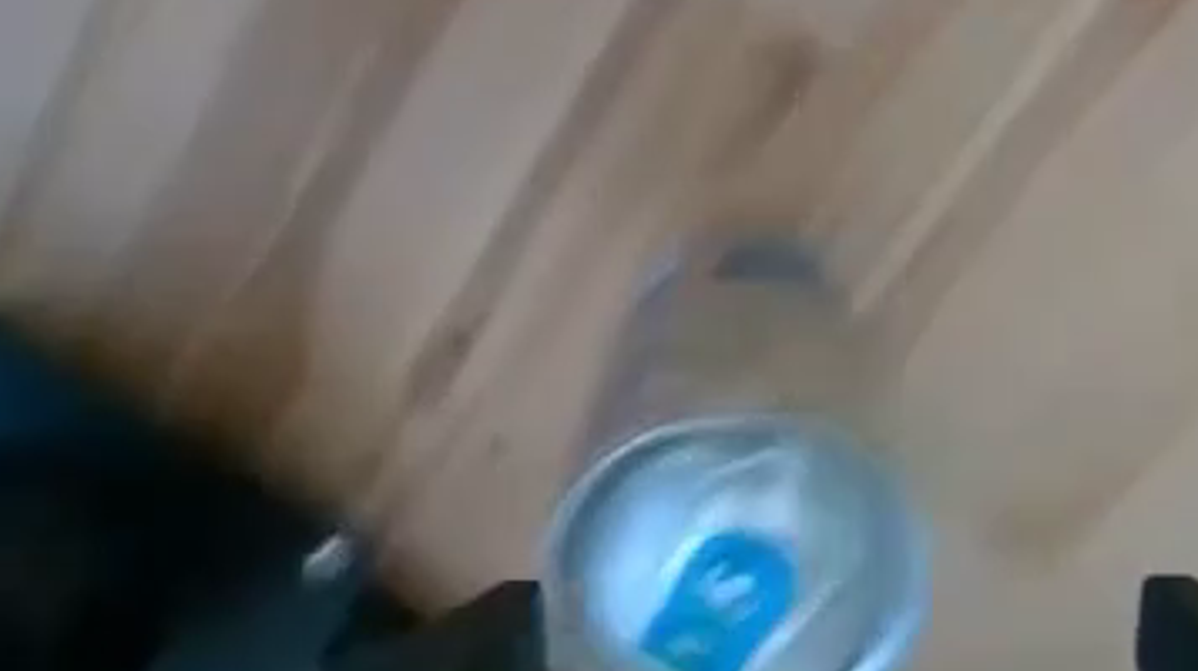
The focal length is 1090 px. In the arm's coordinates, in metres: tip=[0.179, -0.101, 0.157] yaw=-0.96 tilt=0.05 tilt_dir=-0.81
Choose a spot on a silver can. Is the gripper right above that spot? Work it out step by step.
Silver can: pixel (733, 548)
Where the gripper would land: (815, 492)
Error right in the picture ≈ -0.011 m
Error up in the picture ≈ -0.008 m
Picture right, in the arm's axes = (cos(yaw), sin(yaw)) = (cos(-0.96), sin(-0.96)) = (0.574, -0.819)
Picture up, in the arm's axes = (-sin(yaw), cos(yaw)) = (0.819, 0.574)
Move = error right · picture right + error up · picture up = -0.011 · (0.574, -0.819) + (-0.008) · (0.819, 0.574) = (-0.013, 0.004) m
New position = tip + move = (0.179, -0.101) + (-0.013, 0.004) = (0.166, -0.097) m
Length of the move = √((-0.013)² + 0.004²) = 0.014 m
Lined up (within 0.02 m)? 0.014 < 0.02, so yes
